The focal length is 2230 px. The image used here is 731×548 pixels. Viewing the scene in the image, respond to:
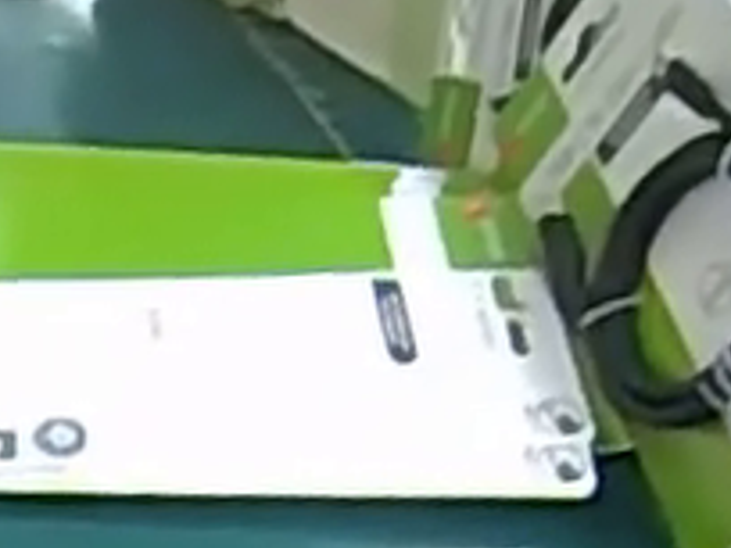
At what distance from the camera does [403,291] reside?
649 millimetres

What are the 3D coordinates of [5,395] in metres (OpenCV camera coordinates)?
(-0.097, 0.033, 0.596)

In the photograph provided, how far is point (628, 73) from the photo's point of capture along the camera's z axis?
0.66 m

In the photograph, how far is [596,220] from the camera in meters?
0.66

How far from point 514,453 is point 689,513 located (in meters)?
0.05

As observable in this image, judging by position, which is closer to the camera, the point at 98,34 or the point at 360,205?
the point at 360,205

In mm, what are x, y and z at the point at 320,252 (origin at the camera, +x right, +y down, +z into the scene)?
(-13, -6, 665)

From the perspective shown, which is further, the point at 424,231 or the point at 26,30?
the point at 26,30

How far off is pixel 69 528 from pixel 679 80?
0.21m

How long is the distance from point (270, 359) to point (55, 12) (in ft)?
0.96

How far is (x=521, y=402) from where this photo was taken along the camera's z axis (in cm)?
63.0

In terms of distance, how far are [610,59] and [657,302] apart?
0.08 meters

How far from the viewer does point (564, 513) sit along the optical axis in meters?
0.61

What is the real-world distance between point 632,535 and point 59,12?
1.210ft

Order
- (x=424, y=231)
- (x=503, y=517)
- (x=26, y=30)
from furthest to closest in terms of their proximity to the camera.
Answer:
(x=26, y=30) > (x=424, y=231) > (x=503, y=517)

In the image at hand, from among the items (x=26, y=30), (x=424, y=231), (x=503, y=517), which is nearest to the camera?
(x=503, y=517)

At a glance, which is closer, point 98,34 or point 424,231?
point 424,231

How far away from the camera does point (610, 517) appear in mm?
620

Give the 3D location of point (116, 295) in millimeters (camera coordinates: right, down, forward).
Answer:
(-71, 6, 636)

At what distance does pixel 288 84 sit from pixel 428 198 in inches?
6.42

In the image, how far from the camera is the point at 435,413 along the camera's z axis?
2.052 ft

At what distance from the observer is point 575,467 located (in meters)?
0.62

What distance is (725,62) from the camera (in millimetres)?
625
